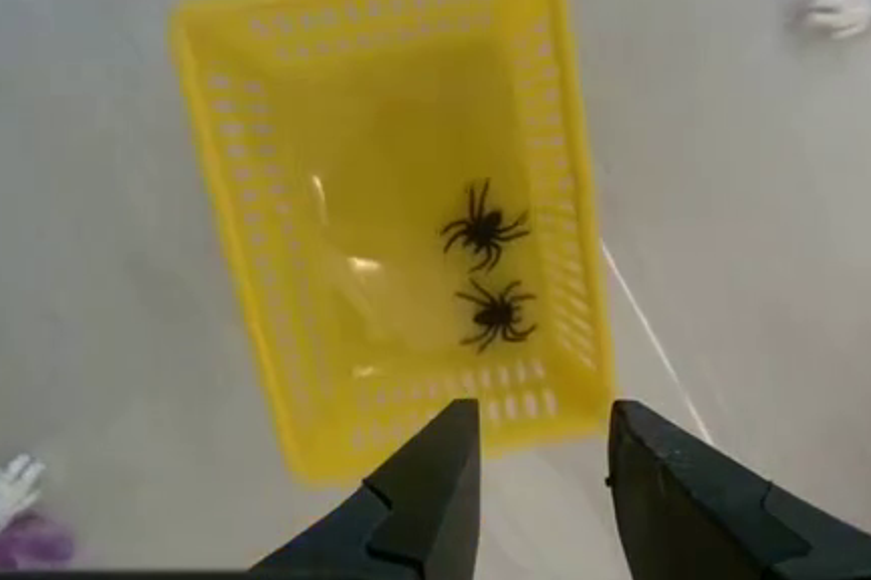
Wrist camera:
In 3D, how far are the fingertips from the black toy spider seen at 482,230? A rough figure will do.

16cm

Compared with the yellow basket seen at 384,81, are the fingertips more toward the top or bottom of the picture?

bottom

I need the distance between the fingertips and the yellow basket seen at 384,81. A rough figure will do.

18cm

